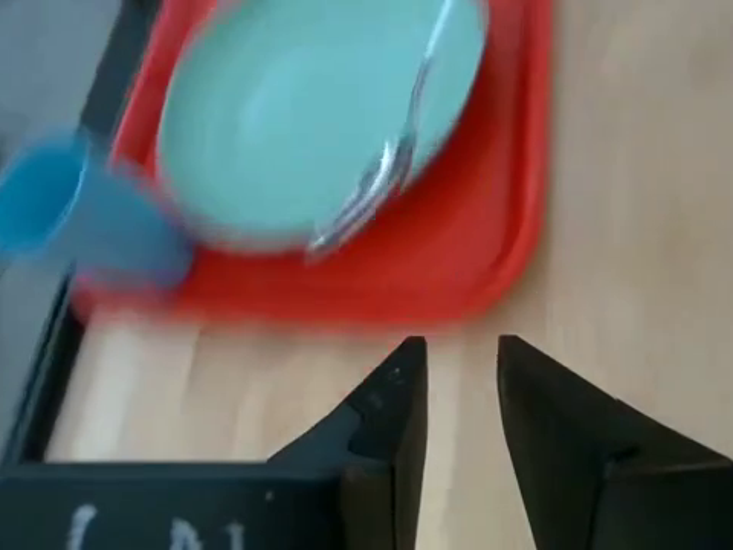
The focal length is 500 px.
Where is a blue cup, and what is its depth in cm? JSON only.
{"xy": [74, 216], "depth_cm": 26.2}
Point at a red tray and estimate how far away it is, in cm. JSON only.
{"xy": [434, 260], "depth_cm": 28.7}
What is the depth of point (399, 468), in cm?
6.3
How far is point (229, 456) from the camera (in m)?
0.288
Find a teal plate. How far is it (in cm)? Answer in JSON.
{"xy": [287, 101], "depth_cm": 37.2}
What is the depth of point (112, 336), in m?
0.356
